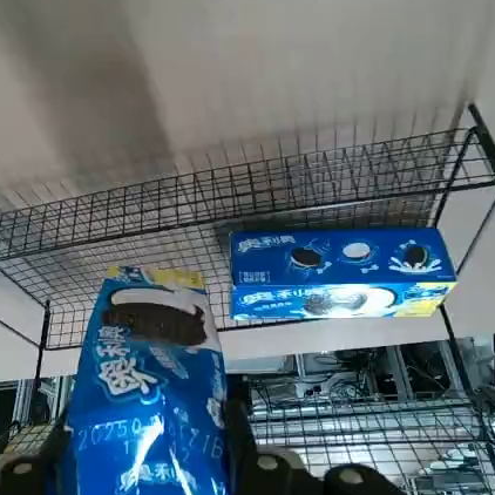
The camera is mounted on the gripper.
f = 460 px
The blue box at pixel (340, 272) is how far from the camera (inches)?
around 13.9 in
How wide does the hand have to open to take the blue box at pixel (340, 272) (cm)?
around 7.6 cm
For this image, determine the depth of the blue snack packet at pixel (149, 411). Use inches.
around 5.0 in
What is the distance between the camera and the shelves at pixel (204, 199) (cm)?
around 35.6 cm
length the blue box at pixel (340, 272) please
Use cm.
around 17.1 cm
